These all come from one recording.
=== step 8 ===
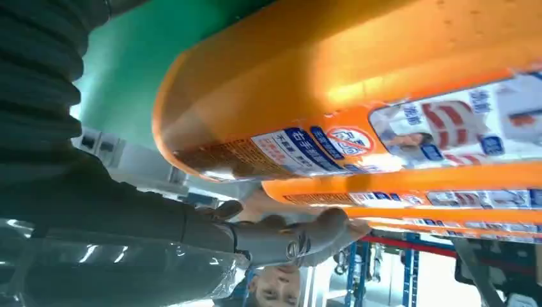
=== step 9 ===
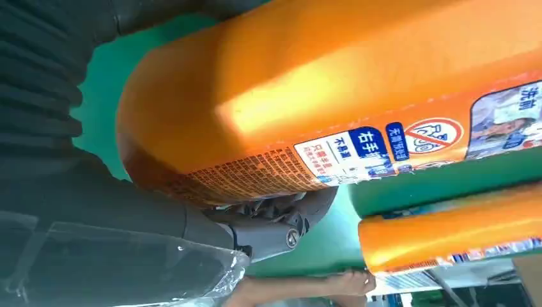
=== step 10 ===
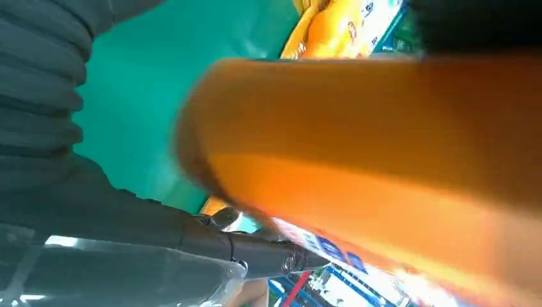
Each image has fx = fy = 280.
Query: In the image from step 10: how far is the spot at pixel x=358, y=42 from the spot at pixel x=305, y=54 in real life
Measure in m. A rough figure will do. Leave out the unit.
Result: 0.1
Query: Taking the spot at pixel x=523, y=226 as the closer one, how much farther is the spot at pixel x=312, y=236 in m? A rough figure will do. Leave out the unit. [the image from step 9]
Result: 0.2
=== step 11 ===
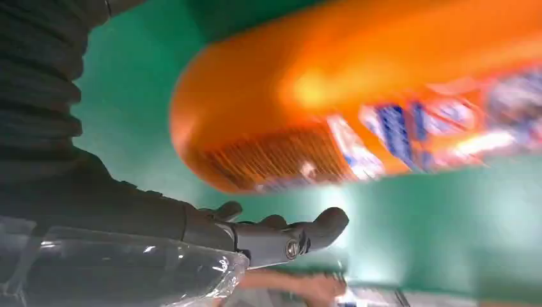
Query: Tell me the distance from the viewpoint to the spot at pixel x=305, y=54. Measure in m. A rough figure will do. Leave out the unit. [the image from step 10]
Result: 0.4
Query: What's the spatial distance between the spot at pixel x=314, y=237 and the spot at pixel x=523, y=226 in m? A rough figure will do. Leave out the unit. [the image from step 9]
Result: 0.3
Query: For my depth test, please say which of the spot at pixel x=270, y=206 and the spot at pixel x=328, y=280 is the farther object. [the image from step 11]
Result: spot at pixel x=328, y=280
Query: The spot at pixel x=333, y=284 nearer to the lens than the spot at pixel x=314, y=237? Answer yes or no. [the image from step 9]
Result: no
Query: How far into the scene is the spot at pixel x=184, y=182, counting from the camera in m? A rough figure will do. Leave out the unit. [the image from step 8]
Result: 1.3
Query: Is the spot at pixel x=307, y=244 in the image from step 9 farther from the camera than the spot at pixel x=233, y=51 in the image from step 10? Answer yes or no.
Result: yes
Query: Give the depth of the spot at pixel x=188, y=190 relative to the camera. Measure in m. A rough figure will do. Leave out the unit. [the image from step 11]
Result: 0.4
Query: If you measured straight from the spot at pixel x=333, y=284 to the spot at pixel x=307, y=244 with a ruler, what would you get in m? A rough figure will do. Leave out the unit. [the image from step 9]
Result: 0.2
